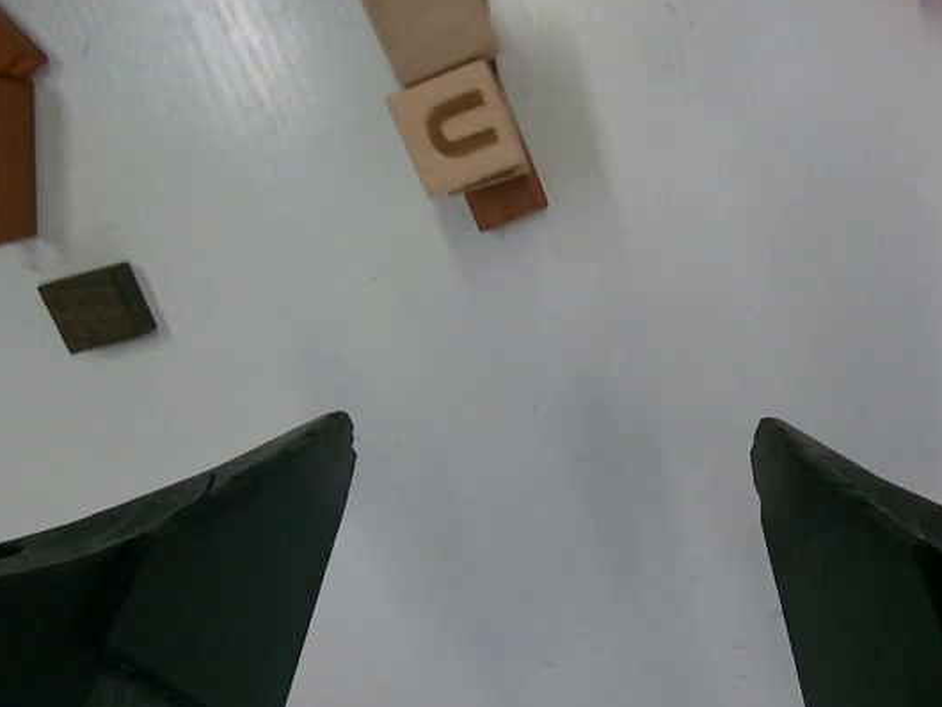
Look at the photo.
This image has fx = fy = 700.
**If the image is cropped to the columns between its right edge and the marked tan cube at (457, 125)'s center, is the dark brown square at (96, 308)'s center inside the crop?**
no

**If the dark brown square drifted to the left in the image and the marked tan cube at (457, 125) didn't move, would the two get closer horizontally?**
no

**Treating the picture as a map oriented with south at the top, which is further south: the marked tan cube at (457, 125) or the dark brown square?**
the marked tan cube

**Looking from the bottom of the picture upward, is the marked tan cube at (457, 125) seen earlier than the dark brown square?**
no

